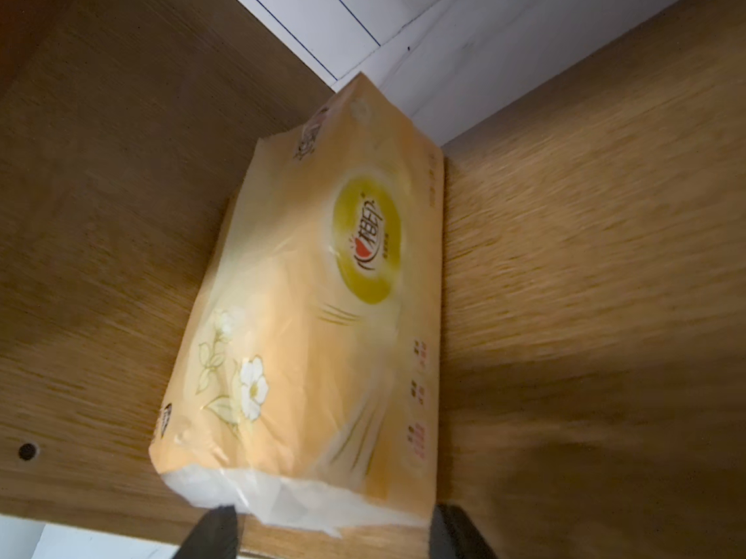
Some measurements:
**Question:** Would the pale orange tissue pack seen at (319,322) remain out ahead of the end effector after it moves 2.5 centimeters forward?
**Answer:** Yes

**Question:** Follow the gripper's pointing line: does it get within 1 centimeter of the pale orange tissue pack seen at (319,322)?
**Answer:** No

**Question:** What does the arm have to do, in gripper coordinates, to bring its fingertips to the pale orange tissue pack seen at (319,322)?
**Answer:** 0.5 centimeters left; 2.7 centimeters up; 3.6 centimeters forward

